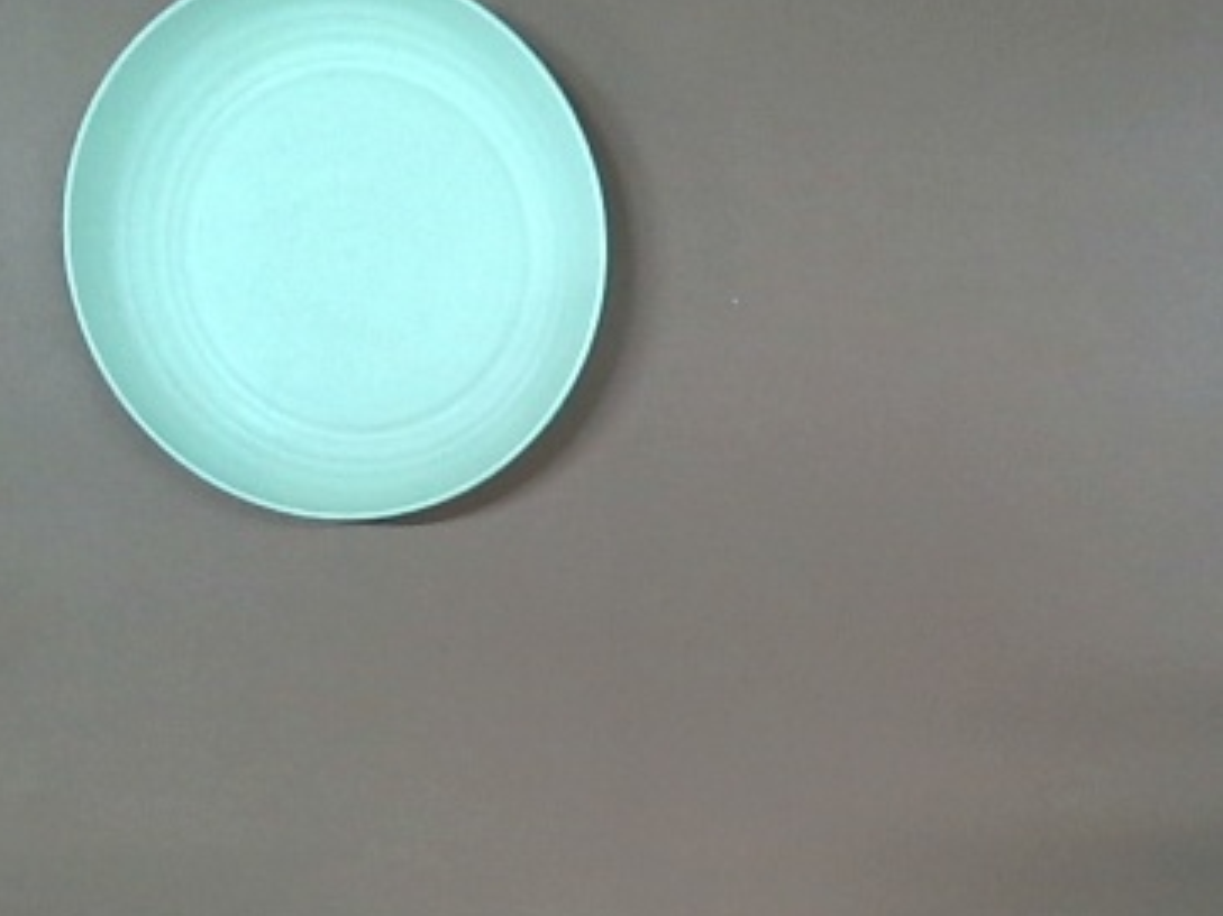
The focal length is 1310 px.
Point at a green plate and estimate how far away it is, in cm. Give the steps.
Location: (338, 193)
Endpoints: (65, 237), (604, 237)
Apparent size = 604 - 65 = 539 px
Real size ≈ 22.4 cm
Depth = focal length · real size / apparent size = 1310 · 22.4 / 539 = 54.4 cm
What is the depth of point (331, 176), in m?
0.552
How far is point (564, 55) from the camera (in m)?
0.546
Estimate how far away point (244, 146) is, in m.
0.550
